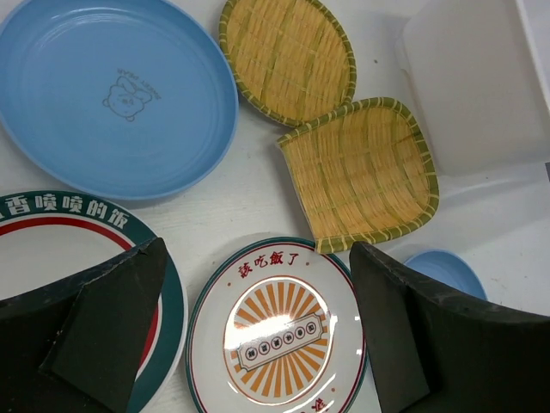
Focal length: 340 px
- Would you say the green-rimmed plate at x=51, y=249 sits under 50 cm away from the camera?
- Yes.
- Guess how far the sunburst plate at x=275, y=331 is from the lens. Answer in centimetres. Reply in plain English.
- It's 34 cm away.
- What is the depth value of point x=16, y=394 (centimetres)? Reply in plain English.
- The depth is 7 cm.
